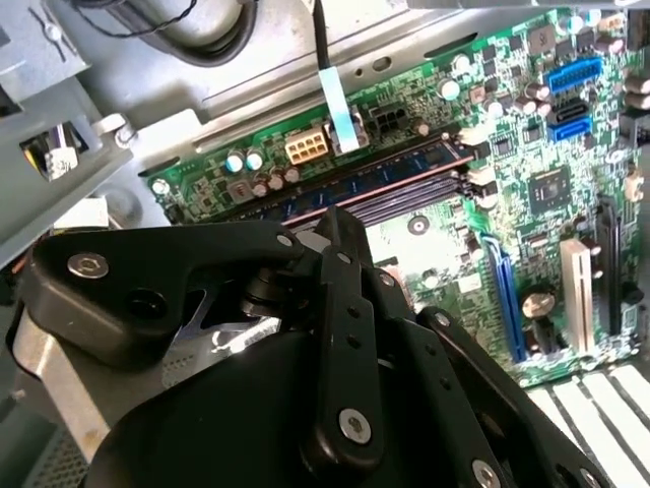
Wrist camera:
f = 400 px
Prompt: Between pixel (223, 52) and pixel (586, 364), what's closest to the camera? Use a full sentence.
Response: Pixel (223, 52) and pixel (586, 364) differ in depth, and the closer of them is pixel (223, 52).

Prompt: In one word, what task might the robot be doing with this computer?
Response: Disassembly

Prompt: Checking: how far is the ram @ (376, 181) from my camera right now in mm? Roughly is fine. Use a full sentence.
Response: The ram @ (376, 181) is at a depth of 180 mm.

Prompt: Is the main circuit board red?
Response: No, the main circuit board is green.

Prompt: Would pixel (583, 221) be farther from the viewpoint than pixel (193, 409)? Write 1 for yes and 0 for no.
Response: 1

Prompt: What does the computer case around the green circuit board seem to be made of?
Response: Silver-grey metal

